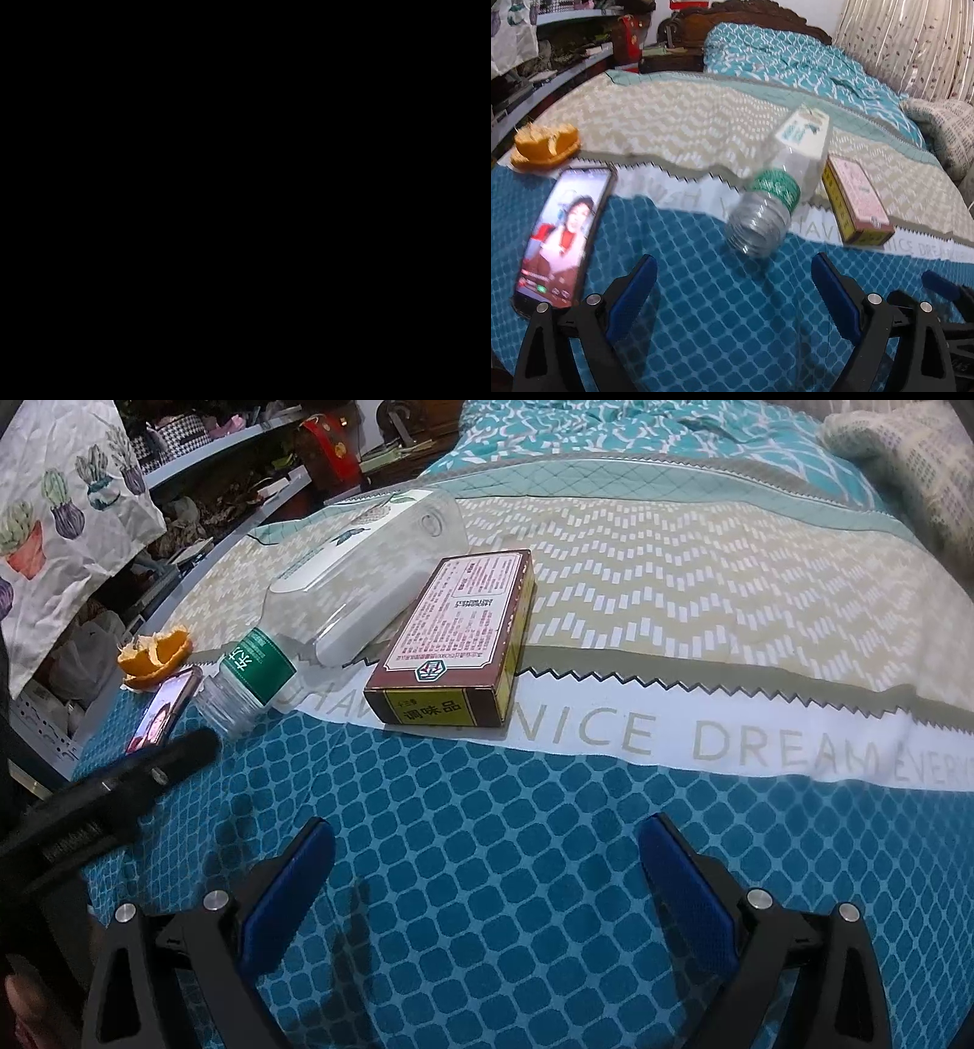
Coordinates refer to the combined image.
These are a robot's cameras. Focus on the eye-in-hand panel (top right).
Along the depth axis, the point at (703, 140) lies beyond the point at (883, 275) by 4 inches.
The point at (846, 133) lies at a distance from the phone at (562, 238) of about 19 inches.
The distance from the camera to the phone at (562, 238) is 5 inches.
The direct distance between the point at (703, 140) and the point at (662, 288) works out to 8 inches.
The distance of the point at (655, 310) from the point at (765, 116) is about 14 inches.
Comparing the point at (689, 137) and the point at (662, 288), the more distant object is the point at (689, 137).
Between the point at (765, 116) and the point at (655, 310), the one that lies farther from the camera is the point at (765, 116).
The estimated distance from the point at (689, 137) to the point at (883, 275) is 11 inches.
